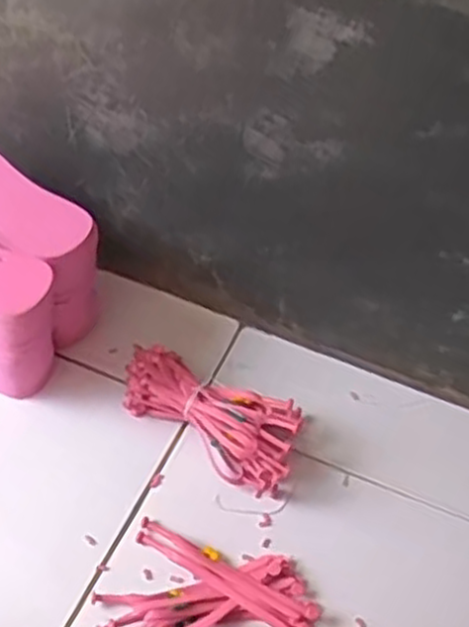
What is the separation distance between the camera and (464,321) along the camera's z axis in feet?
2.575

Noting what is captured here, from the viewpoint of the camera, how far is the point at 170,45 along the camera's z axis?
723mm

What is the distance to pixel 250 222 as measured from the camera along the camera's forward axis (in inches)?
32.59

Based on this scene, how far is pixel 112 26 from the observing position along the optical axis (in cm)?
73.9

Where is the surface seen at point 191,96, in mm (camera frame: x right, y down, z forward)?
(-41, -195, 754)

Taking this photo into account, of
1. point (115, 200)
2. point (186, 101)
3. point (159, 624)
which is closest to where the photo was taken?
point (159, 624)

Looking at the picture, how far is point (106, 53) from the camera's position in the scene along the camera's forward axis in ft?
2.502

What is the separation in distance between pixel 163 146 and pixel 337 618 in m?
0.497

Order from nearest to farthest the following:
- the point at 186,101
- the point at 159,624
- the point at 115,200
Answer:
the point at 159,624, the point at 186,101, the point at 115,200

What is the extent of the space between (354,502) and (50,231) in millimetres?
416

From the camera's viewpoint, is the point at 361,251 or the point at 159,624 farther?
the point at 361,251

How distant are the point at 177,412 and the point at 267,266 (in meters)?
0.186

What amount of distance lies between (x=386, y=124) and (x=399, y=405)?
0.328 m

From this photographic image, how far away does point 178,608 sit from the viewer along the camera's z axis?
0.692m

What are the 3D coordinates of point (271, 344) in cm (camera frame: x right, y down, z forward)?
(4.3, 3.8, 91.6)

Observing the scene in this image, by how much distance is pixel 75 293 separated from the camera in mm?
835

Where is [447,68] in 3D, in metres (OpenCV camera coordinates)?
(0.158, -0.178, 0.622)

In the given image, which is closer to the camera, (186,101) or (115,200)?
(186,101)

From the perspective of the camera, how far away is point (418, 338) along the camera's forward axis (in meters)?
0.828

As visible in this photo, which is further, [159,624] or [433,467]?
[433,467]

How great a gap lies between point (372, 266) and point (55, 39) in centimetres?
37.3

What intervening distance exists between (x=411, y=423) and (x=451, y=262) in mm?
199

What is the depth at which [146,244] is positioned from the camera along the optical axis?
36.05 inches
